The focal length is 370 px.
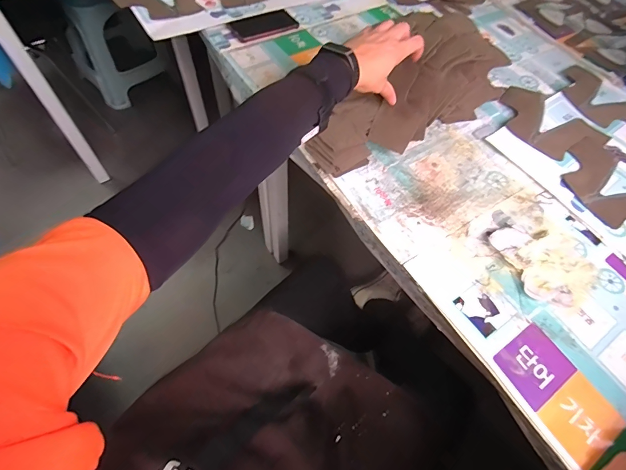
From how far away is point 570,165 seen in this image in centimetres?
60.8

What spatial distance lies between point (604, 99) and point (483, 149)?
0.33m

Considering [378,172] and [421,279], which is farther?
[378,172]

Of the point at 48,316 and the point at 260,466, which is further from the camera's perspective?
the point at 260,466

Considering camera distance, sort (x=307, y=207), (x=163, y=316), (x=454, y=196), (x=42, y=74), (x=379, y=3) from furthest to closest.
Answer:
1. (x=42, y=74)
2. (x=307, y=207)
3. (x=163, y=316)
4. (x=379, y=3)
5. (x=454, y=196)

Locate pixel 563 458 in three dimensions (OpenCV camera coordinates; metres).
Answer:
(0.273, 0.242, 0.396)

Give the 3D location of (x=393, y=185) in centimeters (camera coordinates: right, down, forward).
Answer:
(12.9, -7.8, 57.3)

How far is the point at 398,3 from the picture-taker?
0.89 meters

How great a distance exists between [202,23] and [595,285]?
0.86 metres

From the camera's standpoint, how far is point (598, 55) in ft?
2.60

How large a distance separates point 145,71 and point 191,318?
3.946 ft

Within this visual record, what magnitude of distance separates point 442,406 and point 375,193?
15.37 inches

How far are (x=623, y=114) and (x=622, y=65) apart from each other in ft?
0.57

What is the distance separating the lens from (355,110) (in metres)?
0.61

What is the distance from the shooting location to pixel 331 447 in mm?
579

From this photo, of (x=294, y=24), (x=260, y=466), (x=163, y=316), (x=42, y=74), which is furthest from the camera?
(x=42, y=74)

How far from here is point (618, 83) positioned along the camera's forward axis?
0.74 meters

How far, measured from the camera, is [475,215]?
21.77 inches

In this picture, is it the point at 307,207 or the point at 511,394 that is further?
the point at 307,207

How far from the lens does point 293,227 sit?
4.096 ft

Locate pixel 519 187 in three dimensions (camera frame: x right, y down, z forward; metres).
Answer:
(0.341, -0.078, 0.587)

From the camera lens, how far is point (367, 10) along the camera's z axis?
0.86 metres

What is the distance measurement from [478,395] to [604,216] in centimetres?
36.7
